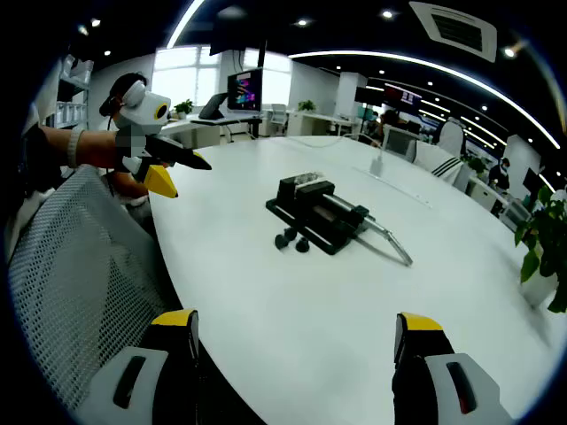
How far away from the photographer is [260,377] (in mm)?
115

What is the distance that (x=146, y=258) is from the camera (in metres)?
0.200

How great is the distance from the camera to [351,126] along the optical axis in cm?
366.8

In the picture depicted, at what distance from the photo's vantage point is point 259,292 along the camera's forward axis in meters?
0.187

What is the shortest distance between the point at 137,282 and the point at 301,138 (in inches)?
36.64

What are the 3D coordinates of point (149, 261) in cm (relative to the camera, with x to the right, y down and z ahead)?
(-20.1, 5.1, 20.3)

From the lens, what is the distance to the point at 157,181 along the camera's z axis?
0.529 ft

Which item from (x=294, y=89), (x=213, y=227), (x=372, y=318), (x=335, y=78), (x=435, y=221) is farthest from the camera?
(x=335, y=78)

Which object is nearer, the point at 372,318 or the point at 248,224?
the point at 372,318

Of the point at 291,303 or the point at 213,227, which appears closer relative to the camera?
the point at 291,303

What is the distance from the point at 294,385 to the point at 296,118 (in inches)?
164.36

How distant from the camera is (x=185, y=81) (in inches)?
104.20

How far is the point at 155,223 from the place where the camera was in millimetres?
251

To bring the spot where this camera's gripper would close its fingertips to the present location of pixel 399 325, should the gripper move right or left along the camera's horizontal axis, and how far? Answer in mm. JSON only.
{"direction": "right", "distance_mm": 60}

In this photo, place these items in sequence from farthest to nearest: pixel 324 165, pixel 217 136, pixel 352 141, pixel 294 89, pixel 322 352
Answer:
pixel 294 89
pixel 217 136
pixel 352 141
pixel 324 165
pixel 322 352

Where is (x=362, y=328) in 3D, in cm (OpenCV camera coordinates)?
(7.0, 10.5, 16.1)

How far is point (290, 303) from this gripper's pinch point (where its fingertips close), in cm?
5.8

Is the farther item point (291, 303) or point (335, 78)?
point (335, 78)

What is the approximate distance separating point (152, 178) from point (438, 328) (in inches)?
10.79

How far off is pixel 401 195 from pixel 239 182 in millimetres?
428

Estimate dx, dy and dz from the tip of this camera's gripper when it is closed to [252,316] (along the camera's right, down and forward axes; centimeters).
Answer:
(-4.4, 2.6, 3.7)

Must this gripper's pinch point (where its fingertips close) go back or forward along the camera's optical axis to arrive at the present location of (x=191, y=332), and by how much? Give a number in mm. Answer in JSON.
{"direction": "back", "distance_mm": 52}

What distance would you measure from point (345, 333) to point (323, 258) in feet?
0.337

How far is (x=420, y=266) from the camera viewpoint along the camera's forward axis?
23.9 centimetres

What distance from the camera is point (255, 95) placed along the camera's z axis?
725 millimetres

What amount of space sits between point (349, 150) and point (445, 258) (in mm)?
683

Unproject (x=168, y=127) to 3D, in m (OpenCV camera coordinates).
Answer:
(-1.332, -1.042, 1.480)
